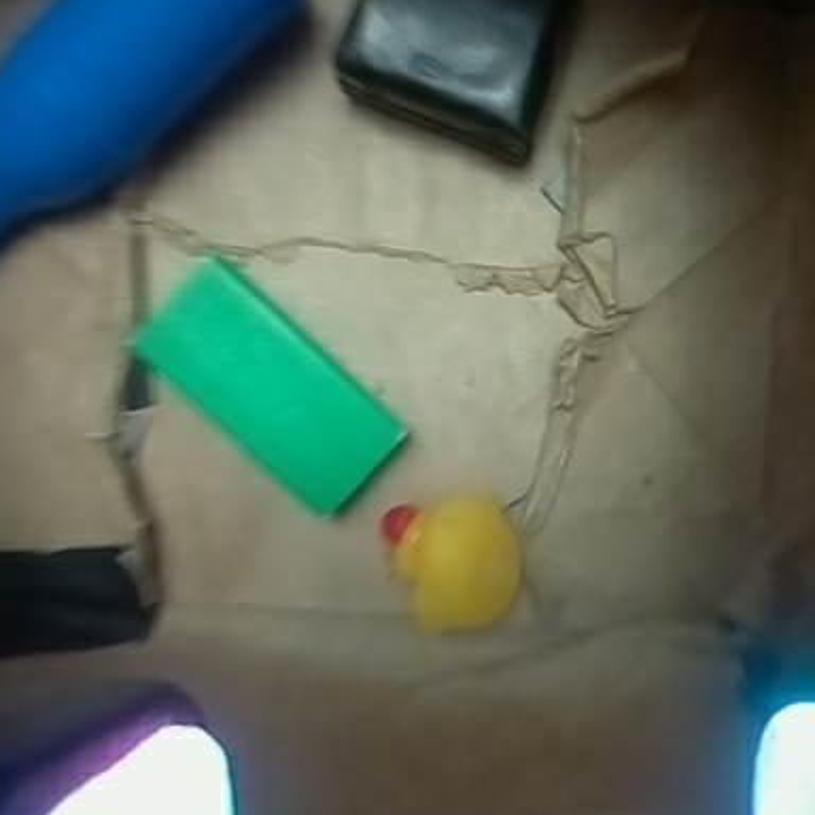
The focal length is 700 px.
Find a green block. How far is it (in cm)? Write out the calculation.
Position in the image: (268, 385)
Edge pixels: (171, 298), (370, 480)
Size in the image = sqrt((370 - 171)**2 + (480 - 298)**2) = 270 px
True size ~ 6.2 cm
Depth = focal length * true size / size in the image = 700 * 6.2 / 270 = 16.1 cm
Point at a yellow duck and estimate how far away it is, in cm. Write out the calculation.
Position in the image: (457, 561)
Edge pixels: (437, 508), (489, 627)
Size in the image = sqrt((489 - 437)**2 + (627 - 508)**2) = 130 px
True size ~ 3.0 cm
Depth = focal length * true size / size in the image = 700 * 3.0 / 130 = 16.2 cm
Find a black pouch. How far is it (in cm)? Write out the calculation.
Position in the image: (457, 41)
Edge pixels: (355, 4), (552, 63)
Size in the image = sqrt((552 - 355)**2 + (63 - 4)**2) = 206 px
True size ~ 4.4 cm
Depth = focal length * true size / size in the image = 700 * 4.4 / 206 = 15.0 cm
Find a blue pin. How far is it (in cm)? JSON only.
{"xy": [100, 96], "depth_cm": 13.9}
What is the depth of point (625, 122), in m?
0.158
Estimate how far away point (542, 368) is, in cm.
17.4
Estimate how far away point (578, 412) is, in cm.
17.4
